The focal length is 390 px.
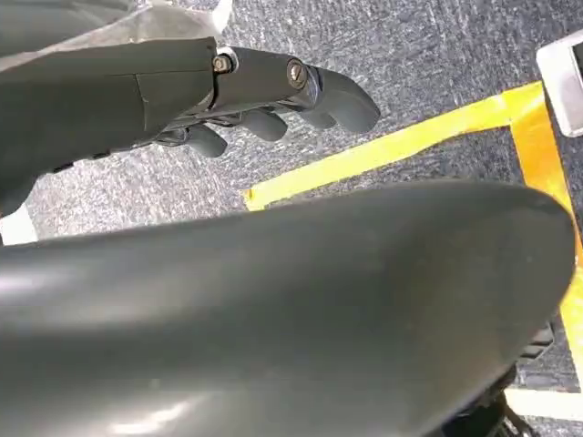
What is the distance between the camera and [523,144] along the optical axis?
55.3 cm

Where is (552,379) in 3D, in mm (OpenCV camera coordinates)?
(400, 248, 620)

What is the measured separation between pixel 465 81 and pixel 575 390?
488mm

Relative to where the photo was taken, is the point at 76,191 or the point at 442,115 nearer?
the point at 442,115

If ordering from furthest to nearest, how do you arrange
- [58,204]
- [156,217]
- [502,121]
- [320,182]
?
[58,204] → [156,217] → [320,182] → [502,121]

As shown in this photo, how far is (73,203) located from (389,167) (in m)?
1.063

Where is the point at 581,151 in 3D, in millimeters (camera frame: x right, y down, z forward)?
(370, -86, 521)

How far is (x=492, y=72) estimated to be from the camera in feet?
1.796

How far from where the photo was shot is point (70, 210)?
1266 mm

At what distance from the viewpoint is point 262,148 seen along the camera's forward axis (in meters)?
0.788

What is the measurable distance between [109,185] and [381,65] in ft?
2.767

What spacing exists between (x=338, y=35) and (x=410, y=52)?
4.89 inches

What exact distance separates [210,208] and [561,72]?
68.4 cm

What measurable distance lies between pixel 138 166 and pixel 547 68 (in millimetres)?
892

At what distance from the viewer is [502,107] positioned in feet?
1.815

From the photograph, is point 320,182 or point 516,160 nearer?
point 516,160

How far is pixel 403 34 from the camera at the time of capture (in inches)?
23.35

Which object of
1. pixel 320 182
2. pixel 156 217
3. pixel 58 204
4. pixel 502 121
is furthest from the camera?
pixel 58 204

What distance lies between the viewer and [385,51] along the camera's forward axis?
61.3 centimetres

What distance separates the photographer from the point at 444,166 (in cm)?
61.3

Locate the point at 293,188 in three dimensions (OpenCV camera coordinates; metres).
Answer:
(0.003, -0.060, 0.771)

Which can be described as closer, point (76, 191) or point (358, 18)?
point (358, 18)

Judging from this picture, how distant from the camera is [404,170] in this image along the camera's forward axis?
0.647 m
